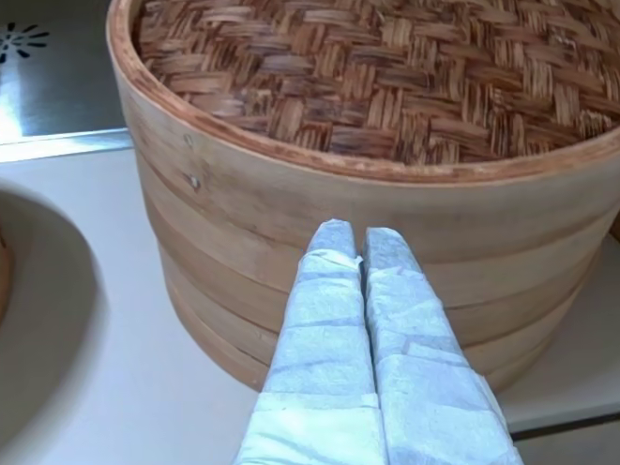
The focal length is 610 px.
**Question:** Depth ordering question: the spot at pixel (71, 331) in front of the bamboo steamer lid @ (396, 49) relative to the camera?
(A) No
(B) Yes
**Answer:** A

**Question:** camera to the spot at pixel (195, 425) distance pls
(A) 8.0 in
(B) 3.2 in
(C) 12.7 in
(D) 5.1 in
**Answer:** C

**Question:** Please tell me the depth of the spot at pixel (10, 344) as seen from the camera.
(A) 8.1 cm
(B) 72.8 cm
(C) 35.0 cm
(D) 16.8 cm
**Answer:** C

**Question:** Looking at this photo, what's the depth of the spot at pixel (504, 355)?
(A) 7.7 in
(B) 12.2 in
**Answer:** B

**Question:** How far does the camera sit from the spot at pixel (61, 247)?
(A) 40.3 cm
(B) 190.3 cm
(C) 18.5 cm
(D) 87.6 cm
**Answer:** A

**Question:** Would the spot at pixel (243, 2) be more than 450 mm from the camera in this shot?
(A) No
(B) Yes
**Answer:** A

